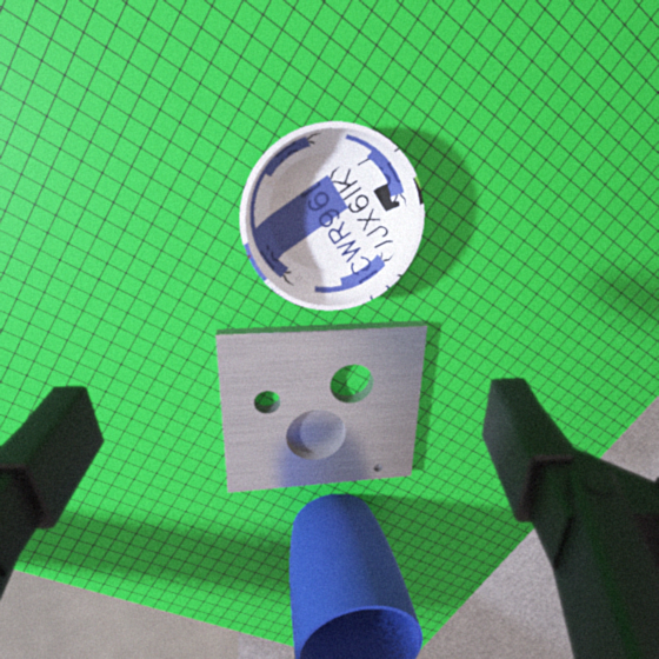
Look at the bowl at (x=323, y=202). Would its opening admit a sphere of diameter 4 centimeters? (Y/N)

Y

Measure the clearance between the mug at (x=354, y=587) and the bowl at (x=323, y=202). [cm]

14

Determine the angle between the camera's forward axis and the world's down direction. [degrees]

25

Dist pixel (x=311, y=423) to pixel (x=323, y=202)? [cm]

14

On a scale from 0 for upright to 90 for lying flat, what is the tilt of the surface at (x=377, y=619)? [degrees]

2

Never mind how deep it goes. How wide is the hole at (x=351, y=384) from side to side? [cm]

3

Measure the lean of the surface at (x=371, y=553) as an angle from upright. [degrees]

2

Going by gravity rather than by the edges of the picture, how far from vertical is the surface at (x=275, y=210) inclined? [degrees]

90

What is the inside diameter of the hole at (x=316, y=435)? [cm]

4

